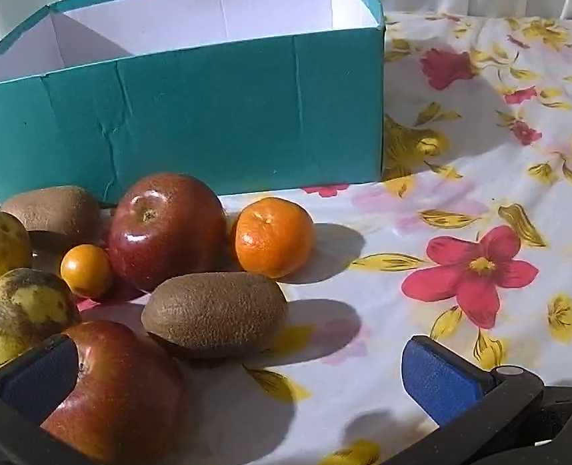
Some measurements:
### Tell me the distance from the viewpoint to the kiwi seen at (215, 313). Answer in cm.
Approximately 21.3 cm

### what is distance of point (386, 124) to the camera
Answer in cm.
Approximately 38.9 cm

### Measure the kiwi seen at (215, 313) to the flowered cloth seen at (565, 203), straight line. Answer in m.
Approximately 0.250 m

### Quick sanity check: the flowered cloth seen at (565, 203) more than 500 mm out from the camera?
Nope

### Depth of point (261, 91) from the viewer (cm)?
Approximately 28.3 cm

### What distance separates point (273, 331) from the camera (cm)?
Approximately 22.0 cm

